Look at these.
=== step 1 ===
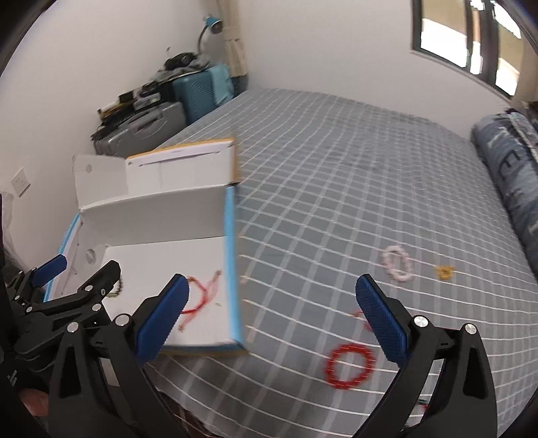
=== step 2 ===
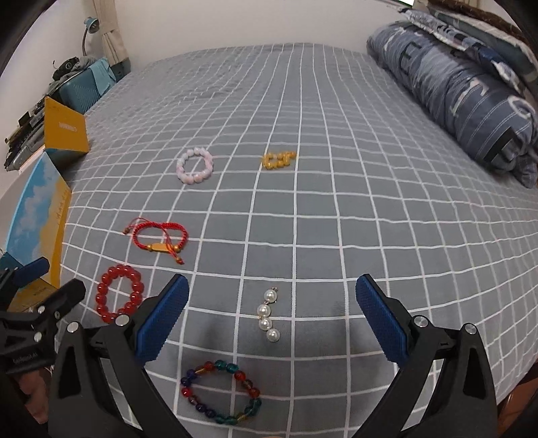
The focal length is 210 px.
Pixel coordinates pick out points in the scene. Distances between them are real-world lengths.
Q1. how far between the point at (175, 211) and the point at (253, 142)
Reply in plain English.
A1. The point at (253, 142) lies at a distance from the point at (175, 211) of about 17.4 centimeters.

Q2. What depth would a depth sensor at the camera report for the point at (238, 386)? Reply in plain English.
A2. The point at (238, 386) has a depth from the camera of 13.0 centimeters.

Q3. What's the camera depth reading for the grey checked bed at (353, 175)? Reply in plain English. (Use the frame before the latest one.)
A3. The range from the camera to the grey checked bed at (353, 175) is 56.2 centimeters.

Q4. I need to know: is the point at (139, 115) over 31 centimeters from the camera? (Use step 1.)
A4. Yes

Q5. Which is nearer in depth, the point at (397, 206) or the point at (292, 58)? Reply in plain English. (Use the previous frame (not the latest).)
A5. Looking at the point at (397, 206) and the point at (292, 58), what sits nearer the lens is the point at (397, 206).

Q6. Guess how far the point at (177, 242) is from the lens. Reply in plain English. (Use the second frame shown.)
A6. The range from the camera to the point at (177, 242) is 21.1 centimeters.

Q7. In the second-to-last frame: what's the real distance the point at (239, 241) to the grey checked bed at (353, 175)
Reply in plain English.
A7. The real-world distance between the point at (239, 241) and the grey checked bed at (353, 175) is approximately 38.1 centimeters.

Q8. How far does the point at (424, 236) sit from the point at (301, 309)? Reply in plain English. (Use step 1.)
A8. The distance separating the point at (301, 309) and the point at (424, 236) is roughly 33.9 centimeters.

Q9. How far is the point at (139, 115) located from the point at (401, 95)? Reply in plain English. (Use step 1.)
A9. Measured in 3D, the distance from the point at (139, 115) to the point at (401, 95) is 131.9 centimeters.

